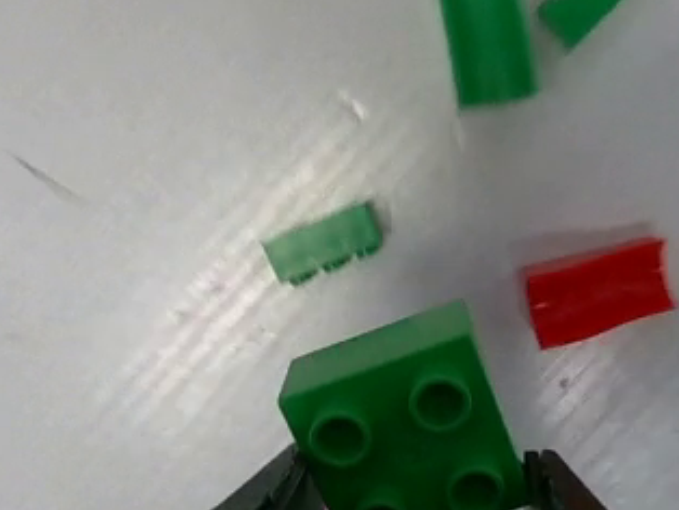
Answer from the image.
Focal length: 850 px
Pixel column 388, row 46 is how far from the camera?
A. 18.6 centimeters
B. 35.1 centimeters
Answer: A.
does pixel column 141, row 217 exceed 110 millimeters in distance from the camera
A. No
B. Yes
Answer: B.
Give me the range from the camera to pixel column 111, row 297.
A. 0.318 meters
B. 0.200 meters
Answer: B.
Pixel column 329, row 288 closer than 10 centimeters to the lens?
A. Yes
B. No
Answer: B.
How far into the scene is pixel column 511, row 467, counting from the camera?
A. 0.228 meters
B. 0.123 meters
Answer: B.
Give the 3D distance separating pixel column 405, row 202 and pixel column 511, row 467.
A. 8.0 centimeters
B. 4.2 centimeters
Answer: A.
